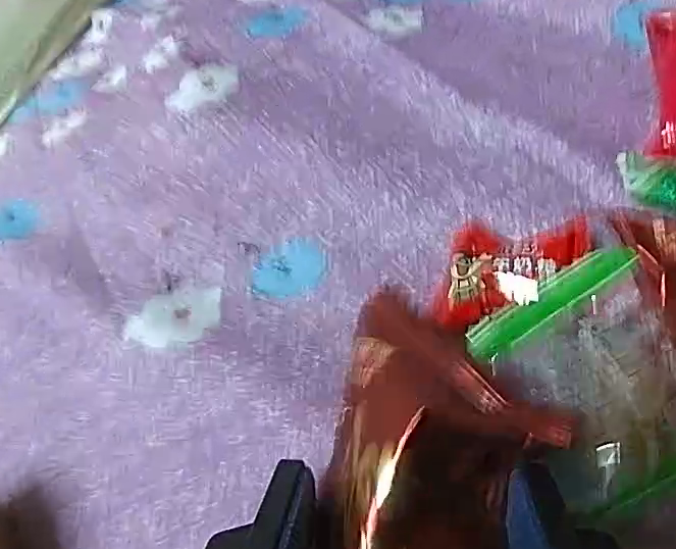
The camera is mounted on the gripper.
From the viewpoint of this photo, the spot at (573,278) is 120 mm away.
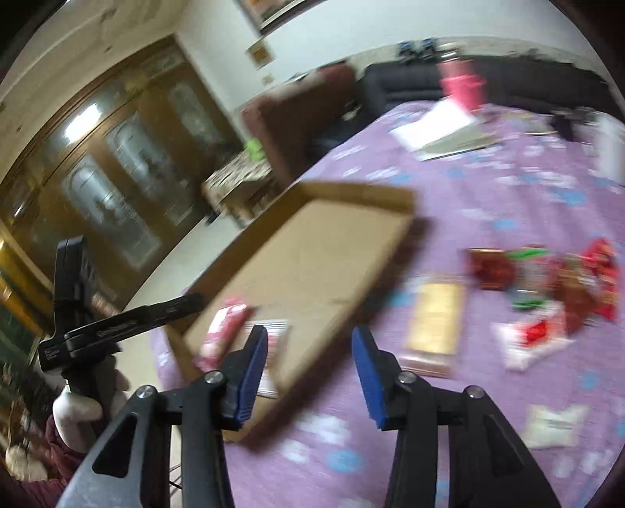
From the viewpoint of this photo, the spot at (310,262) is 282 mm away.
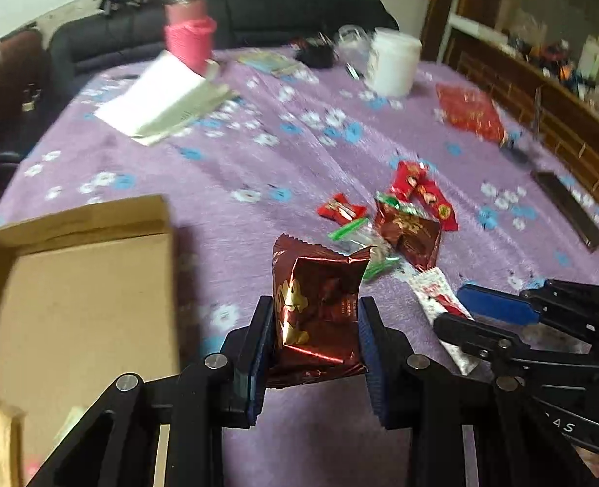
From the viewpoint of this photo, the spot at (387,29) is 1253 mm away.
